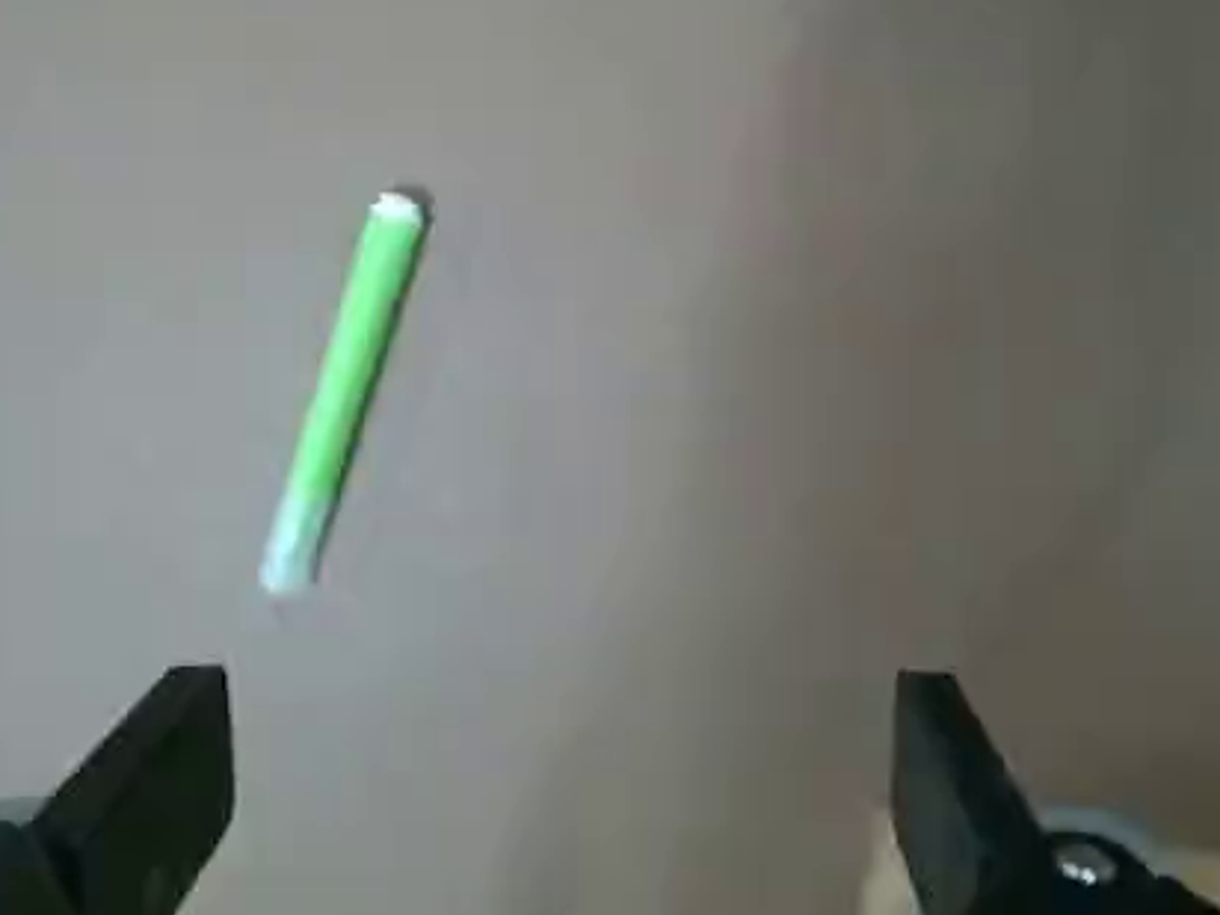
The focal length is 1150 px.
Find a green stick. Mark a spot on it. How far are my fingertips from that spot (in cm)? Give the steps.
Where the fingertips would meet: at (569, 688), depth ~ 15.6 cm
Green stick: at (344, 386), depth ~ 33.9 cm
Ahead = object depth - fingertip depth = 33.9 - 15.6 = 18.3 cm
Right of the fingertips ~ -7.6 cm
Down from the fingertips ~ -3.0 cm
Distance = sqrt(ahead**2 + right**2 + down**2) = sqrt(18.3**2 + (-7.6)**2 + (-3.0)**2) = 20.0 cm
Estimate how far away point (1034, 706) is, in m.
0.338
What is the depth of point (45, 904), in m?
0.089
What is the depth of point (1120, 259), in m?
0.320
